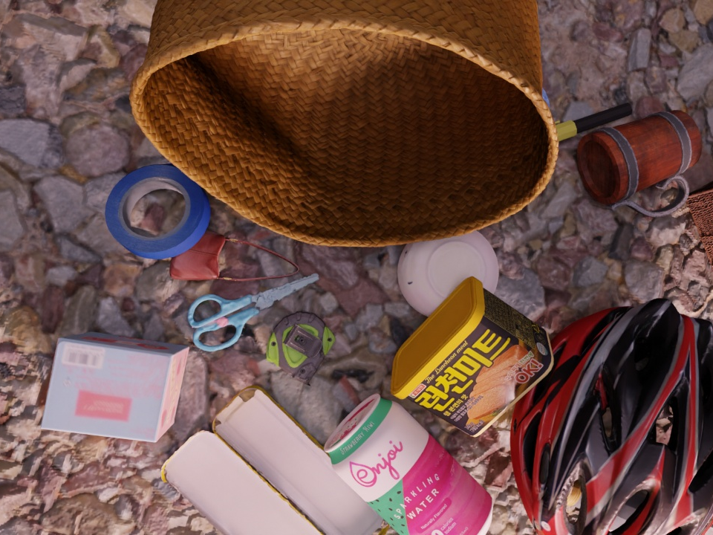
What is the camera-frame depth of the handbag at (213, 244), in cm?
67.1
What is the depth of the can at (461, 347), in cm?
66.6
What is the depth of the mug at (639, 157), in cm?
74.6
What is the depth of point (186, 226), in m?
0.633
